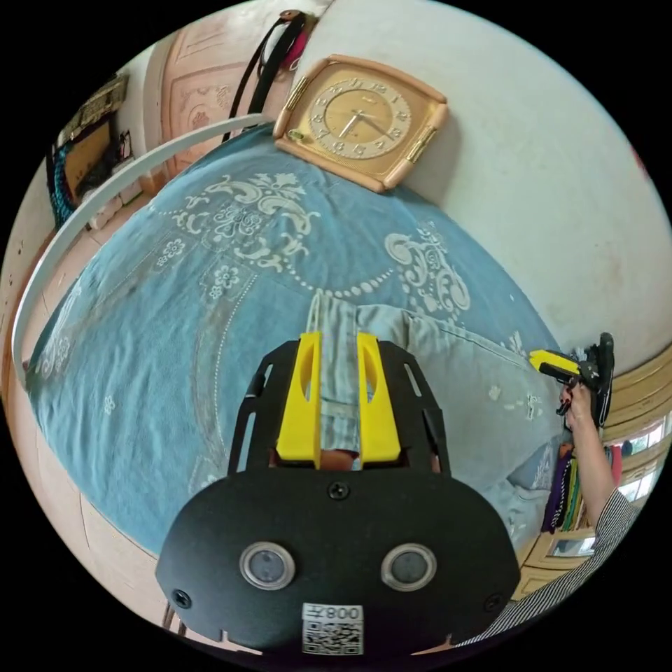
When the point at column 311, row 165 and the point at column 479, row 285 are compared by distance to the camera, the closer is the point at column 311, row 165.
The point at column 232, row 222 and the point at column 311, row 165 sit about 36.1 cm from each other.
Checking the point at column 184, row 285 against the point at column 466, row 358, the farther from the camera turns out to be the point at column 466, row 358.
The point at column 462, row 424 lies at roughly 35.4 cm from the camera.
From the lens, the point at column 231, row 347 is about 25.4 cm away.
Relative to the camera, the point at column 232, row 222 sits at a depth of 31.3 cm.
